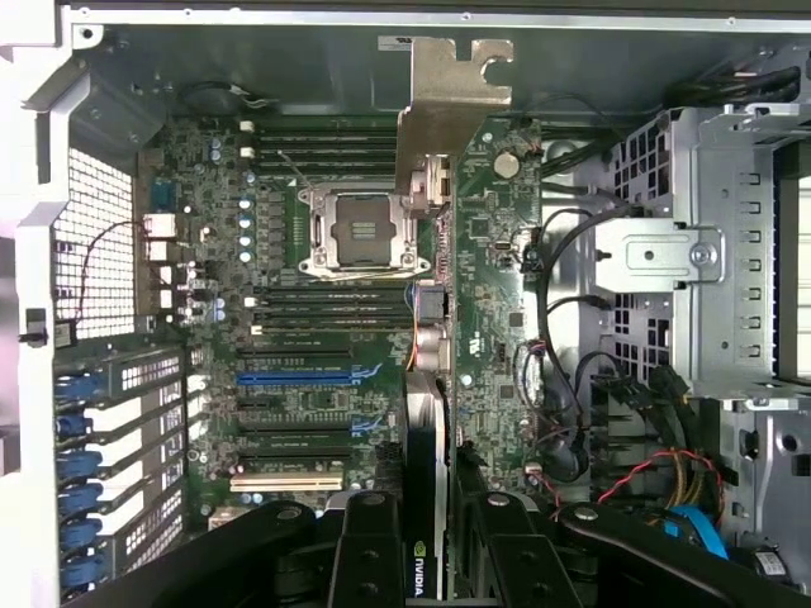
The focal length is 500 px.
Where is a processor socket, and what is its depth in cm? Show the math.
Pixel: (361, 227)
Opposite edges: (311, 231), (416, 231)
Span in pixels = 416 - 311 = 105 px
Actual span ~ 8.2 cm
Depth = focal length * actual span / span in pixels = 500 * 8.2 / 105 = 39.0 cm
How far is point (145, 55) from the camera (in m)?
0.279
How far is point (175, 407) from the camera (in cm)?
37.8
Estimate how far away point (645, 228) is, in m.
0.323
